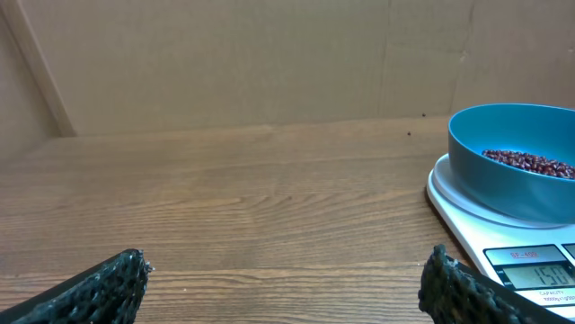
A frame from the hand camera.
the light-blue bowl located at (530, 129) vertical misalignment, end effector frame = 46 millimeters down
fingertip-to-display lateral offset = 220 millimeters to the right
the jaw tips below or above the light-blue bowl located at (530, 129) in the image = below
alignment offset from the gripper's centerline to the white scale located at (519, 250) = 215 millimeters to the right; 119 millimeters down
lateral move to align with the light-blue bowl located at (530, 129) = 296 millimeters to the right
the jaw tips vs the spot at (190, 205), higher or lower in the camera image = lower
